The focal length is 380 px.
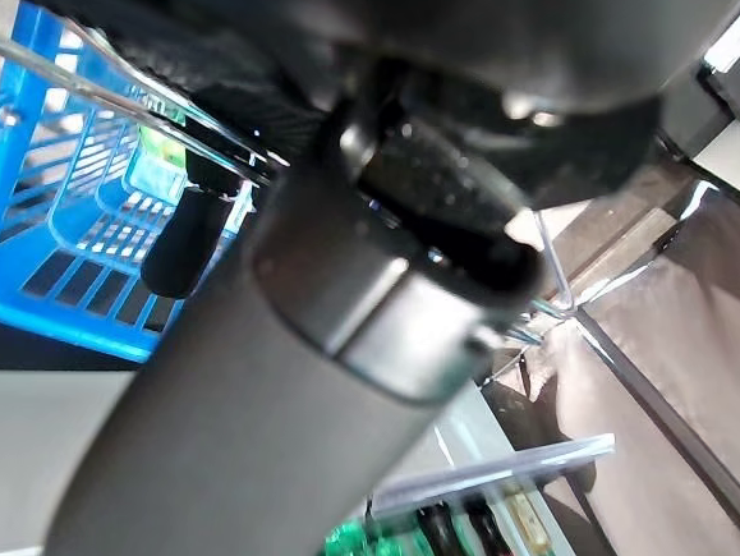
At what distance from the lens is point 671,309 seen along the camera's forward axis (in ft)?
3.740

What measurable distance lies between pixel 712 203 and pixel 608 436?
0.693 metres

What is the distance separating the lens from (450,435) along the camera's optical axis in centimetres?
109.5

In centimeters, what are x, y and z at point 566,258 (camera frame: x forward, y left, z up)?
(118.7, -60.3, 5.9)

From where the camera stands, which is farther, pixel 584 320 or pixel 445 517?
pixel 584 320

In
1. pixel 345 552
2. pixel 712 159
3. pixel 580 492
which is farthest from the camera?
pixel 580 492

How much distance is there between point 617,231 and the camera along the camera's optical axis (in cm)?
109.1

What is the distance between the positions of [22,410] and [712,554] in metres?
1.597

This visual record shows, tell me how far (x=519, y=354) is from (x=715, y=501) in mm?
641

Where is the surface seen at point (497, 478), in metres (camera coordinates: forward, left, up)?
(0.691, -0.232, -0.365)

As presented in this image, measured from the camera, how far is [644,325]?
3.829 feet

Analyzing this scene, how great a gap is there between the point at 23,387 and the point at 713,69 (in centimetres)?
132.5

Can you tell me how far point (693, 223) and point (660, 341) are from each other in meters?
0.355

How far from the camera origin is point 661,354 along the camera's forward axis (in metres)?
1.120

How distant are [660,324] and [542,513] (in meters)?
0.653

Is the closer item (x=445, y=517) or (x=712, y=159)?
(x=445, y=517)

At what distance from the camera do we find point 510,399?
4.720 ft

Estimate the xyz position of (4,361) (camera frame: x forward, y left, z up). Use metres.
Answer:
(0.609, 0.600, -0.136)

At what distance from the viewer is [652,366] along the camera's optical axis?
1.124m

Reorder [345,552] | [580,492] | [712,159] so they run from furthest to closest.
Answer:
[580,492] → [712,159] → [345,552]

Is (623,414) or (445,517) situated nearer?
(445,517)

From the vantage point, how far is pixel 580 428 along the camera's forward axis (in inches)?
49.60

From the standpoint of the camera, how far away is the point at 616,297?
123.3cm
